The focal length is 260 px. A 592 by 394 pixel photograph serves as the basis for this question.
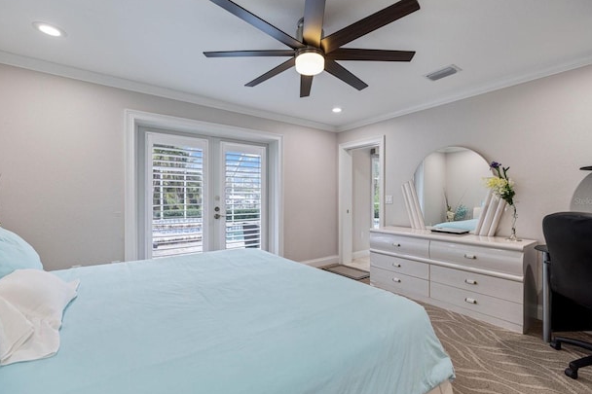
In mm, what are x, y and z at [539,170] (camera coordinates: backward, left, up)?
(-2690, -2512, 269)

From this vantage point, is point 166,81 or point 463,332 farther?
point 166,81

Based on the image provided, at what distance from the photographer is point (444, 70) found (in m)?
2.70

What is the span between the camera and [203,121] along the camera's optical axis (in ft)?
11.7

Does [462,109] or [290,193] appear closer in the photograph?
[462,109]

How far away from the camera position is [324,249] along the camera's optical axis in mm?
4811

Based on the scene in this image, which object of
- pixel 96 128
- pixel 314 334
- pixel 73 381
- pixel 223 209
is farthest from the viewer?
pixel 223 209

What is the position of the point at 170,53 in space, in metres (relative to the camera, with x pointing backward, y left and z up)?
(-2.46, 1.14, 1.31)

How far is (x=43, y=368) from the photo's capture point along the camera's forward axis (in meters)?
0.86

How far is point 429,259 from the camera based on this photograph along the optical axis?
120 inches

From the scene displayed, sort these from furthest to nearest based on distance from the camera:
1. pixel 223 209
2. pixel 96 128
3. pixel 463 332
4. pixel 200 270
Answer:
pixel 223 209 > pixel 96 128 > pixel 463 332 > pixel 200 270

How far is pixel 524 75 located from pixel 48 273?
14.1 ft

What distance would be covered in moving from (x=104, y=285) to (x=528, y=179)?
3.89 m

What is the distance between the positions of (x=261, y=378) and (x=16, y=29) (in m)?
3.10

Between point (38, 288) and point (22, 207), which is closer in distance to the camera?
point (38, 288)

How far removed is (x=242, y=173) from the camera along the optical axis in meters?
4.19

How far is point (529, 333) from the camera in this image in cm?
238

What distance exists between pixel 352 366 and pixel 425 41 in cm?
245

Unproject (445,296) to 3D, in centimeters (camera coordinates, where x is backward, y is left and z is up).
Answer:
(-290, -166, -111)

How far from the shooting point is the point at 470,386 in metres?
1.72

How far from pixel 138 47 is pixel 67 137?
4.09 ft

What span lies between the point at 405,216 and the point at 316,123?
2.16m

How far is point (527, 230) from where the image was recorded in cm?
276
